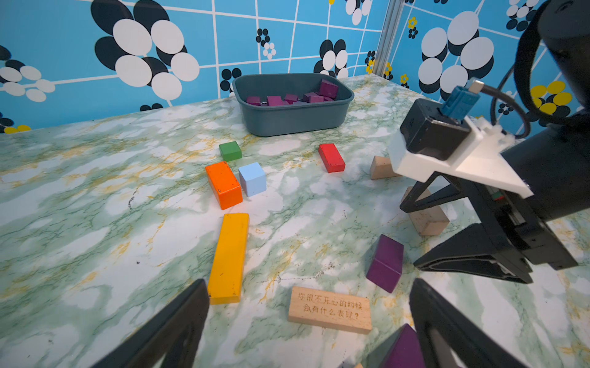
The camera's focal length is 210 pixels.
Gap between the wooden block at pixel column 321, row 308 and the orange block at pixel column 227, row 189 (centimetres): 13.1 cm
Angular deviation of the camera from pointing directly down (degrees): 46 degrees
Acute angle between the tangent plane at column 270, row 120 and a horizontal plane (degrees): 80 degrees
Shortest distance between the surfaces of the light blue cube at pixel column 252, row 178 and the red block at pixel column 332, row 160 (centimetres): 10.6 cm
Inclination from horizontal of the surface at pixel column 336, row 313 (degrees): 3 degrees
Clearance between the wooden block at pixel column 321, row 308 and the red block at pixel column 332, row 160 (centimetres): 18.5 cm
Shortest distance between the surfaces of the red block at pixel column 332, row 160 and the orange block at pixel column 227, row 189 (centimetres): 14.4 cm
